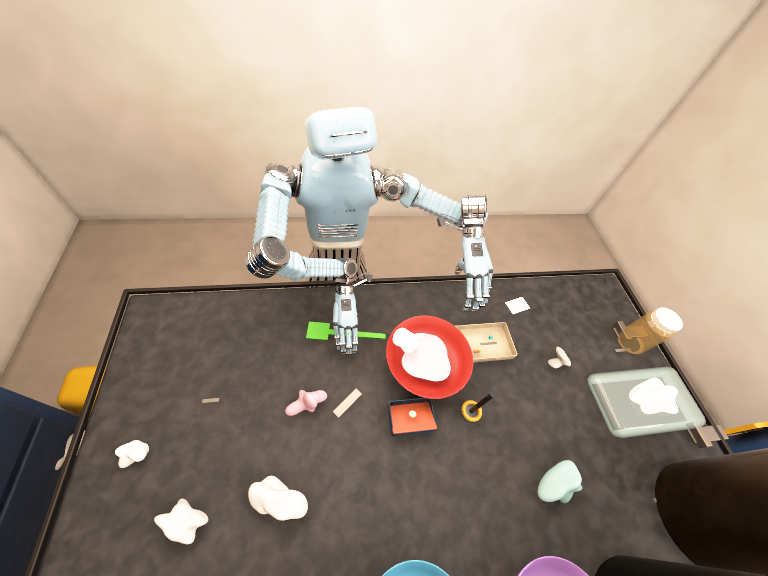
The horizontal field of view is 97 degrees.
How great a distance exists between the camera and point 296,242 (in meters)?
2.478

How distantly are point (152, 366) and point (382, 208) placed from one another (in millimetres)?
1923

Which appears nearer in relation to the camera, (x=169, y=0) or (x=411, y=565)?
(x=411, y=565)

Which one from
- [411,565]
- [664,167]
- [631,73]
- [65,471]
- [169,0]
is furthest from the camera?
[664,167]

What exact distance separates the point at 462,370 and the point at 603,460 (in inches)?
20.79

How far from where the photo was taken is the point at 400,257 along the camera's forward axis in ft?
8.220

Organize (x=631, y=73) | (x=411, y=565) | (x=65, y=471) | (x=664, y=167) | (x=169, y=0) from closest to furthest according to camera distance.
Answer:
(x=411, y=565), (x=65, y=471), (x=169, y=0), (x=631, y=73), (x=664, y=167)

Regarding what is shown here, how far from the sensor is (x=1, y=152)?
1827 millimetres

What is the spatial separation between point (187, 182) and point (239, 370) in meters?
1.678

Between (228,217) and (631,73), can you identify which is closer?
(631,73)

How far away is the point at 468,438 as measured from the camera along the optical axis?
3.612 ft

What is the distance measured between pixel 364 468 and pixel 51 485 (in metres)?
1.424

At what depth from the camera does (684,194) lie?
7.193ft

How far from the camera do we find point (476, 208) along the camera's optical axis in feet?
3.081

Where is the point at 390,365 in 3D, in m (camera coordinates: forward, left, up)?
(1.128, -0.022, -0.258)

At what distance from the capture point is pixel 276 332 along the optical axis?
123.3 cm

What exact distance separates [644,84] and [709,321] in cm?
150.5

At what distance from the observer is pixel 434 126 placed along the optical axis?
6.987 feet

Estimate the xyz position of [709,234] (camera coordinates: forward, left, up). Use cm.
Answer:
(206.0, -197.7, 32.5)

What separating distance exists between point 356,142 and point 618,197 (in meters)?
2.632

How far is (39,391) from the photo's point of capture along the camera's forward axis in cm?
174.8

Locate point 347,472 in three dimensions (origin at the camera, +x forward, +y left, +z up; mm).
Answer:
(1010, 109, -549)

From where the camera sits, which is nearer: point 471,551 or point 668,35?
point 471,551
